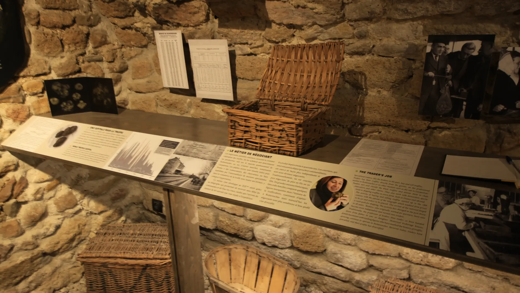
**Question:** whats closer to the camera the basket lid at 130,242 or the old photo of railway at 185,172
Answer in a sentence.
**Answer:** Between the basket lid at 130,242 and the old photo of railway at 185,172, the lens is nearest to the old photo of railway.

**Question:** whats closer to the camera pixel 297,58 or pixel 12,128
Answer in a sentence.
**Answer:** Between pixel 297,58 and pixel 12,128, the lens is nearest to pixel 297,58.

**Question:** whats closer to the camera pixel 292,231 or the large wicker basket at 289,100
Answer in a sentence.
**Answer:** Between pixel 292,231 and the large wicker basket at 289,100, the lens is nearest to the large wicker basket at 289,100.

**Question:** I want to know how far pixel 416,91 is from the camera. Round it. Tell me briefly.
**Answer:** Pixel 416,91 has a depth from the camera of 1.9 meters.

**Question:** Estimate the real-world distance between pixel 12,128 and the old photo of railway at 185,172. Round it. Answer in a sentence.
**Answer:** The distance of pixel 12,128 from the old photo of railway at 185,172 is about 1.2 meters.

